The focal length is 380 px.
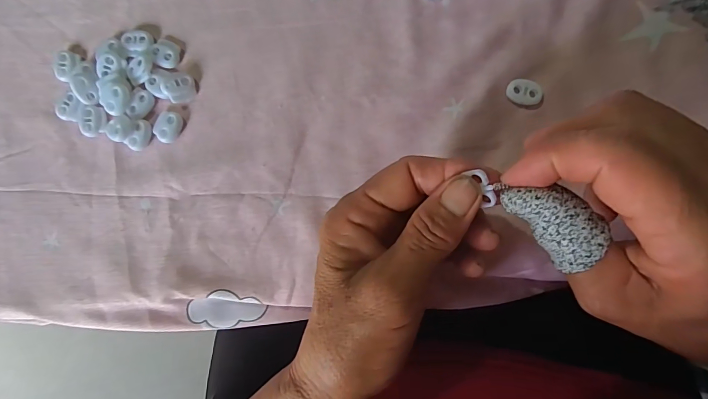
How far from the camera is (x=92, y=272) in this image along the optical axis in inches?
10.75

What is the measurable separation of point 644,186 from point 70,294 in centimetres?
34.1

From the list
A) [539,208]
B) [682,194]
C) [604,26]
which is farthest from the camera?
[604,26]

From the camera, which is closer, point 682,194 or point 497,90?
point 682,194

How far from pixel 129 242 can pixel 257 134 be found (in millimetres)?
118

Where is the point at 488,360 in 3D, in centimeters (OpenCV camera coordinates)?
(8.9, 10.7, 25.4)

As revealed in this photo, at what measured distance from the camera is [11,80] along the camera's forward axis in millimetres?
286

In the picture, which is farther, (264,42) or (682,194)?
(264,42)

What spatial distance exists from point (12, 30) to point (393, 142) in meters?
0.30

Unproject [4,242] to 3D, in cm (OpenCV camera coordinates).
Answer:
(-25.7, 3.2, 28.1)

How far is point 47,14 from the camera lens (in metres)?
0.28

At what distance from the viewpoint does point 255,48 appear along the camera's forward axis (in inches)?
10.66

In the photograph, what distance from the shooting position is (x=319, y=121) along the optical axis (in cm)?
26.5

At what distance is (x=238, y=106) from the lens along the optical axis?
0.27 metres

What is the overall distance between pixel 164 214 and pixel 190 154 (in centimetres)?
4.7

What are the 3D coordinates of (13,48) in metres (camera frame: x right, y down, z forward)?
(-0.254, -0.113, 0.286)

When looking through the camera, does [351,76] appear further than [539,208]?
Yes

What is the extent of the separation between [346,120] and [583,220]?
0.16 meters

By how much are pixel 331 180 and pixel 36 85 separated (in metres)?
0.23

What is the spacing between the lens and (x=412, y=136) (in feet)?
0.85

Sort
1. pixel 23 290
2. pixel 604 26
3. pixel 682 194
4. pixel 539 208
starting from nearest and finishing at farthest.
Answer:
pixel 682 194, pixel 539 208, pixel 604 26, pixel 23 290

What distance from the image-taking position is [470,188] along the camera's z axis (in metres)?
0.16

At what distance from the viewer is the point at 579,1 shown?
9.80 inches
